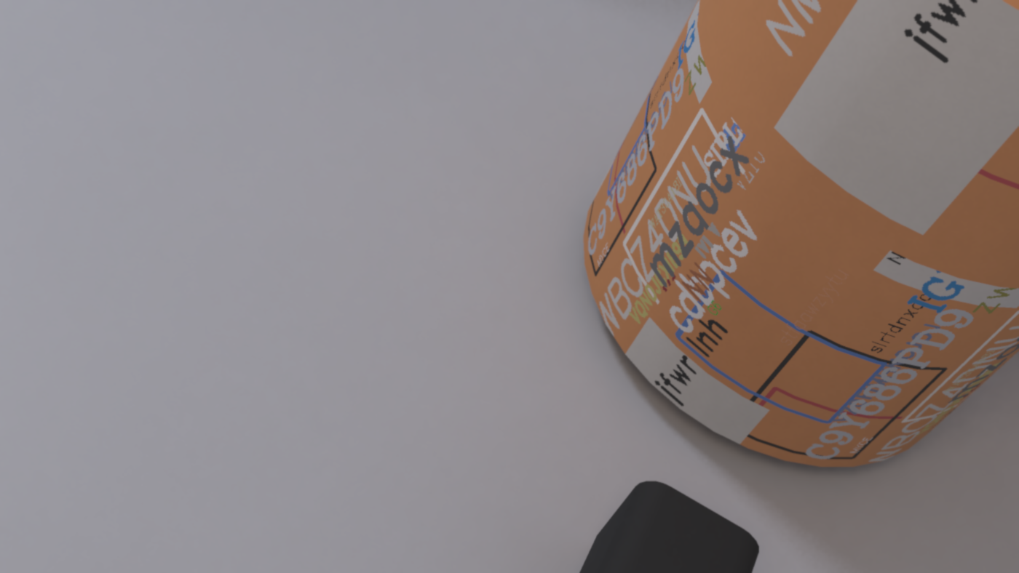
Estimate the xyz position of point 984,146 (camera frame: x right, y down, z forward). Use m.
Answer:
(0.067, -0.020, 0.166)

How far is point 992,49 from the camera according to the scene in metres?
0.157

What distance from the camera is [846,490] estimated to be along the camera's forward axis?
23.6 centimetres

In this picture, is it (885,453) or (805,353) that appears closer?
(805,353)

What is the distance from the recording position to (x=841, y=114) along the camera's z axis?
175 mm

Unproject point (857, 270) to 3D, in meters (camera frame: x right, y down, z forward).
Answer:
(0.055, -0.003, 0.189)

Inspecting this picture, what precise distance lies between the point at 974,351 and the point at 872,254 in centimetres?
3.2

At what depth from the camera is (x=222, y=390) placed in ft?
0.682

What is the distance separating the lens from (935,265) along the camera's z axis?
184 mm

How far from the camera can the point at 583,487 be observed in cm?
21.8

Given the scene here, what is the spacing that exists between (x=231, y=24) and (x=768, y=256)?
0.137m

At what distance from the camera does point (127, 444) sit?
196mm

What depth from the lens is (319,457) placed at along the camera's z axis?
0.206 metres

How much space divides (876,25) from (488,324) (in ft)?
0.325

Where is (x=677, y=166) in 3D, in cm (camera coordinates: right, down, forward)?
(2.9, -2.1, 20.8)

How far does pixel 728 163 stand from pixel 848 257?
0.081 ft

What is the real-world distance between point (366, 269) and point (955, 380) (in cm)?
11.2

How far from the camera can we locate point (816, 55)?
17.5 cm

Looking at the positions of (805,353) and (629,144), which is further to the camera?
(629,144)

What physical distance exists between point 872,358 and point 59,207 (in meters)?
0.150
